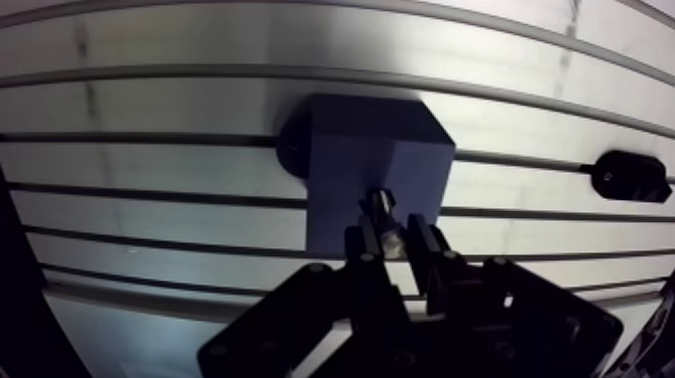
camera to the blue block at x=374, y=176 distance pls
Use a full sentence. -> From where the picture was taken, the blue block at x=374, y=176 is about 198 millimetres away.
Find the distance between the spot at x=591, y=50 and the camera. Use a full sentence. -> From the lens, the spot at x=591, y=50 is about 227 millimetres away.
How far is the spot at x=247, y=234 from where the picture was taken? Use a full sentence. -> The camera is separated from the spot at x=247, y=234 by 305 millimetres.
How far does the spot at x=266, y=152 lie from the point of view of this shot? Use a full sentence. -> Judging by eye, the spot at x=266, y=152 is 268 millimetres from the camera.
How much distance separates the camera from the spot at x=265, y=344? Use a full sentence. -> The spot at x=265, y=344 has a depth from the camera of 95 millimetres.
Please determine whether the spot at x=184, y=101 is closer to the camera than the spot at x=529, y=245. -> yes
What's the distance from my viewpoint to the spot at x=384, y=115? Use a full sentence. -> From the viewpoint of this photo, the spot at x=384, y=115 is 218 millimetres away.
